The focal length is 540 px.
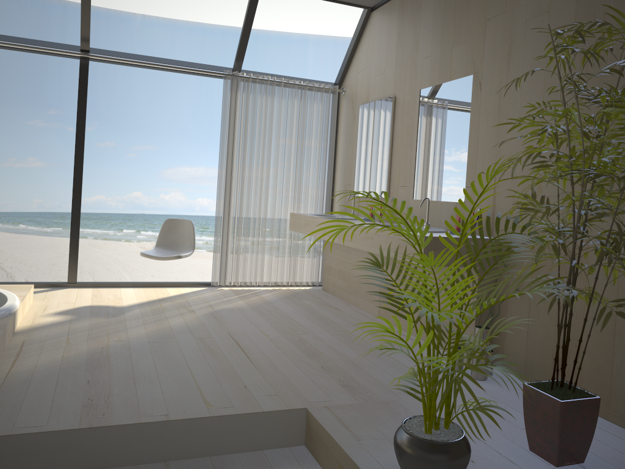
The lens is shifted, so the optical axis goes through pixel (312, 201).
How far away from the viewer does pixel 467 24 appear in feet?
12.2

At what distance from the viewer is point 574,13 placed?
9.39 feet

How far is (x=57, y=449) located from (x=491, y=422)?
1.83m

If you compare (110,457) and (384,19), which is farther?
(384,19)

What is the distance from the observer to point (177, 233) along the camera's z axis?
16.0 ft

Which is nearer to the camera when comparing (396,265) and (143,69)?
(396,265)

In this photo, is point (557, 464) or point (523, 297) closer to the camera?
point (557, 464)

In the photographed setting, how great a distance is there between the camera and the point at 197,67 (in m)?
5.16

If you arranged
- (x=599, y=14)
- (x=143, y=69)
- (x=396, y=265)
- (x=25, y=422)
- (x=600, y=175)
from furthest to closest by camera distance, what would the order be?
(x=143, y=69)
(x=396, y=265)
(x=599, y=14)
(x=25, y=422)
(x=600, y=175)

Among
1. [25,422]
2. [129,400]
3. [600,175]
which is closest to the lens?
[600,175]

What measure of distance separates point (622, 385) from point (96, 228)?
14.0 m

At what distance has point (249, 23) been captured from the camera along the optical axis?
4.95 meters

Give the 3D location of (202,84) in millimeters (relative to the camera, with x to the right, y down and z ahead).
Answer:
(-3073, -3294, 15157)

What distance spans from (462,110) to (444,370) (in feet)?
8.11

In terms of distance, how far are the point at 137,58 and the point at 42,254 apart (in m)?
10.8

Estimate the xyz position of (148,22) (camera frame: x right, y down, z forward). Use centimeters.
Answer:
(-447, -490, 1473)

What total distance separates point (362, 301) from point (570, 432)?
2.69 m

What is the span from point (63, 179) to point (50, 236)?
1.52 metres

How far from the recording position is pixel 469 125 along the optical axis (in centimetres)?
364

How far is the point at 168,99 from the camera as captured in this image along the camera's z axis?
589 inches

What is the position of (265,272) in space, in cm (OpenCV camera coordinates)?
(-47, 70, 541)

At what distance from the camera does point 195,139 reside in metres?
15.2

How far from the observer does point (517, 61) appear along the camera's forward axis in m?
3.24
